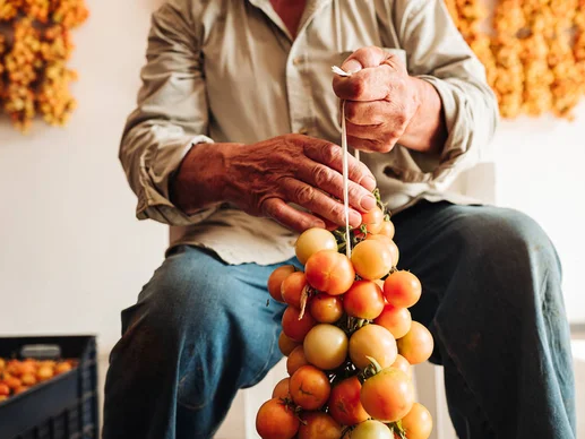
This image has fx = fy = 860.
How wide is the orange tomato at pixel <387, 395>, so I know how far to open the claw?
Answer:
around 49 millimetres
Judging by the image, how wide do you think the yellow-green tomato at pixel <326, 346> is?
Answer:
around 43 millimetres
